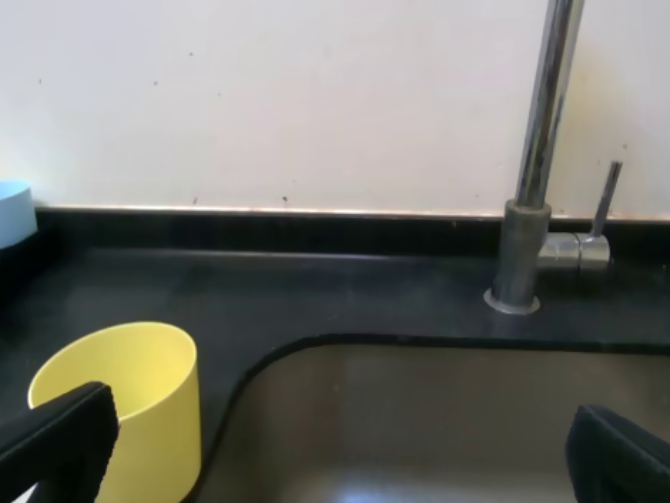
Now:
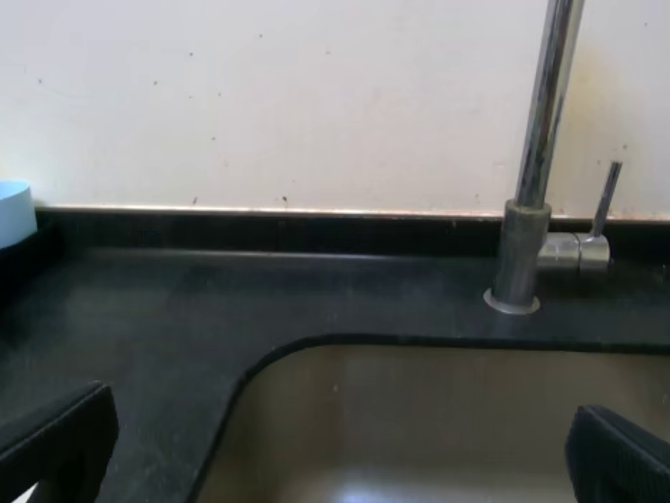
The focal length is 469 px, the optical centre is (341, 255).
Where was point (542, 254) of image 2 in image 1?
[542, 254]
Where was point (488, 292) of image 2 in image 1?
[488, 292]
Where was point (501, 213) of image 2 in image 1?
[501, 213]
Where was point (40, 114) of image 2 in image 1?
[40, 114]
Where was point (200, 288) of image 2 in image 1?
[200, 288]
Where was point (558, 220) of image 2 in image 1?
[558, 220]
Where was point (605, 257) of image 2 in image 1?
[605, 257]
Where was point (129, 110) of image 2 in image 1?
[129, 110]
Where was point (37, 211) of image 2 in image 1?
[37, 211]
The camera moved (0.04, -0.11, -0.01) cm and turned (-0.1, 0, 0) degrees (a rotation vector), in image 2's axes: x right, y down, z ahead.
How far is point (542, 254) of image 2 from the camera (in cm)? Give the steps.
In image 1: (542, 254)
Lens distortion: small
Corrected for the turn = (542, 254) rotated by (0.1, 0, 0) degrees = (542, 253)
Parallax in y = 253 − 254 = -1 px, too small to triangulate
Estimated depth ≈ 43.2 cm
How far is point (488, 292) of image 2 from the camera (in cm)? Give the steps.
In image 1: (488, 292)
Lens distortion: small
Corrected for the turn = (488, 292) rotated by (0.1, 0, 0) degrees = (488, 291)
Parallax in y = 291 − 292 = -1 px, too small to triangulate
Estimated depth ≈ 47.0 cm
